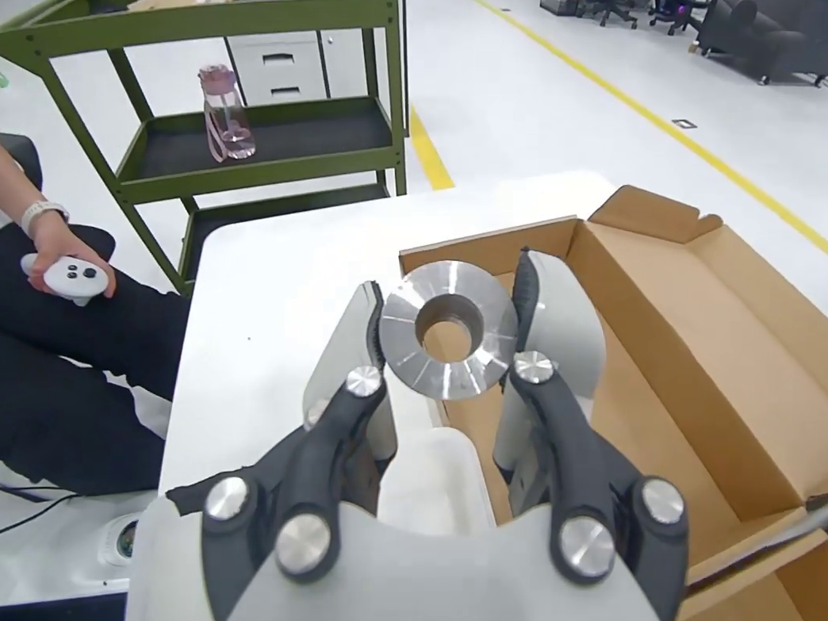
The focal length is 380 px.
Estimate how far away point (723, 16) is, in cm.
281.5
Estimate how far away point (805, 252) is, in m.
1.385
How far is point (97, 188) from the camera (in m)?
1.563
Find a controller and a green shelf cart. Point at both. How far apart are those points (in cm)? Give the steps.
Controller: at (74, 280), depth ≈ 46.8 cm
Green shelf cart: at (307, 140), depth ≈ 102.7 cm
Gap in the image plane ≈ 38.8 cm
Depth gap = 102.7 - 46.8 = 55.9 cm
Distance = √(gap in the image plane² + depth gap²) = √(38.8² + 55.9²) = 68.0 cm
